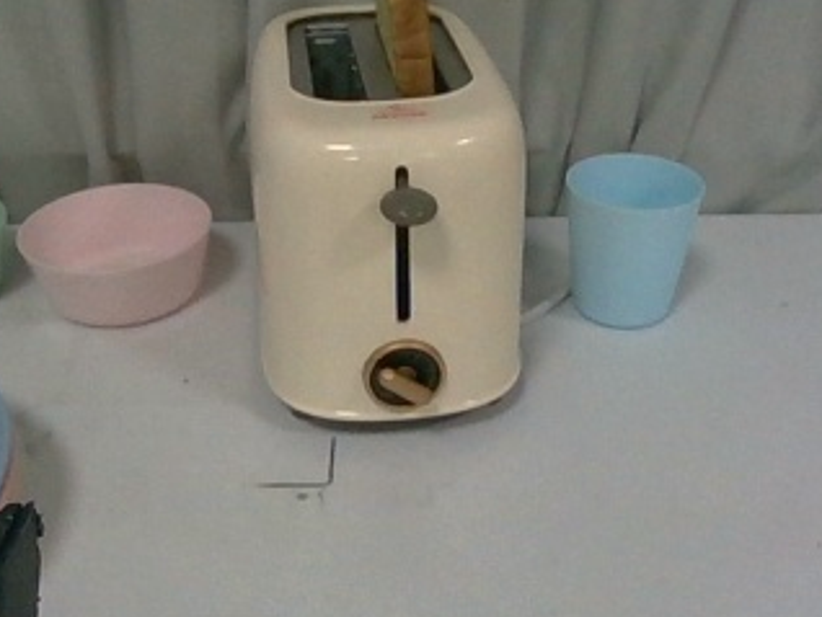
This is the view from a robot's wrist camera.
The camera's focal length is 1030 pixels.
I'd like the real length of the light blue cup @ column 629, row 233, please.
I make the light blue cup @ column 629, row 233 about 0.104 m.
